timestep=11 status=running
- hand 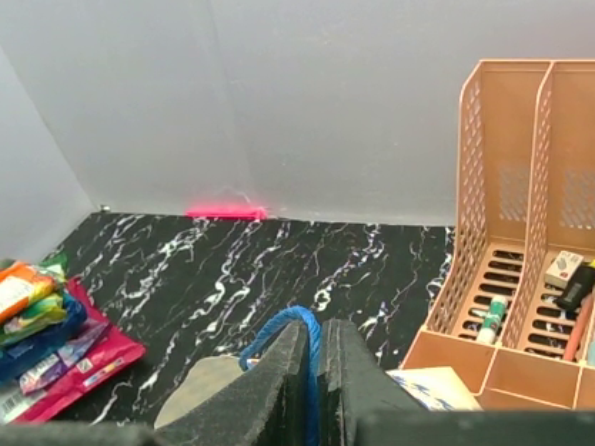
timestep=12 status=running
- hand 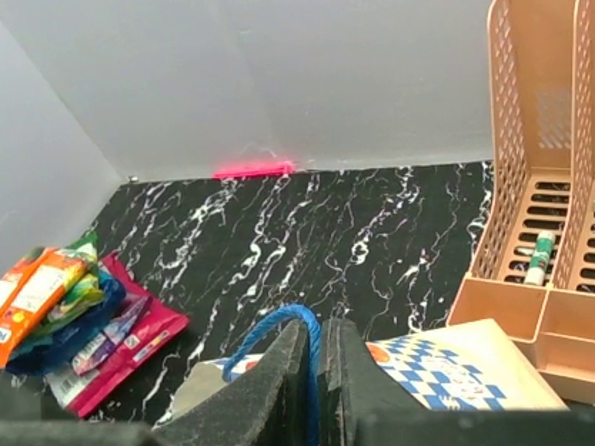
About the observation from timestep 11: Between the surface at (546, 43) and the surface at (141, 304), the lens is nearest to the surface at (546, 43).
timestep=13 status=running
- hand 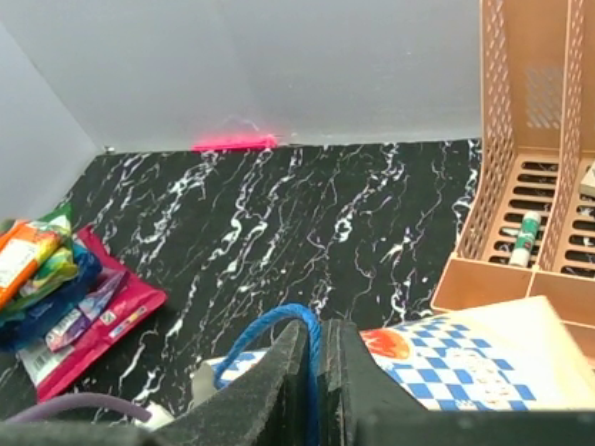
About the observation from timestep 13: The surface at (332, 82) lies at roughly 843 mm from the camera.
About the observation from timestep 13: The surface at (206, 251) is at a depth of 811 mm.
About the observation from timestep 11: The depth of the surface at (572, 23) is 650 mm.
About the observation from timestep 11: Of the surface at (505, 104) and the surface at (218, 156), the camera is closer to the surface at (505, 104).
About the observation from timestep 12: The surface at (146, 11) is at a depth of 874 mm.
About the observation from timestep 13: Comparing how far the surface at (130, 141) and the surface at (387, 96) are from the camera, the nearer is the surface at (387, 96).
